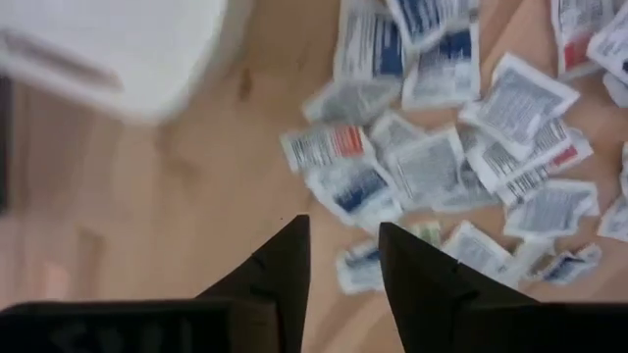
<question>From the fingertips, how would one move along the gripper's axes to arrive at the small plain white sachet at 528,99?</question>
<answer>Right: 117 millimeters, up: 36 millimeters and forward: 99 millimeters.</answer>
